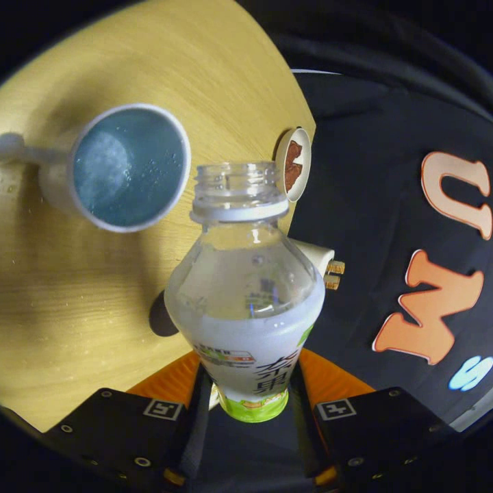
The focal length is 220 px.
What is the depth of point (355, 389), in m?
0.081
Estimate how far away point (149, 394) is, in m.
0.080
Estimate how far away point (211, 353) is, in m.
0.077
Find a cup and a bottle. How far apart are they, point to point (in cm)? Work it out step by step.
Cup: pixel (114, 183), depth ~ 17.2 cm
Bottle: pixel (244, 293), depth ~ 7.2 cm
Gap across the image ~ 15.7 cm
Depth gap = 17.2 - 7.2 = 10.0 cm
Straight-line distance = sqrt(gap across the image**2 + depth gap**2) = sqrt(15.7**2 + 10.0**2) = 18.6 cm
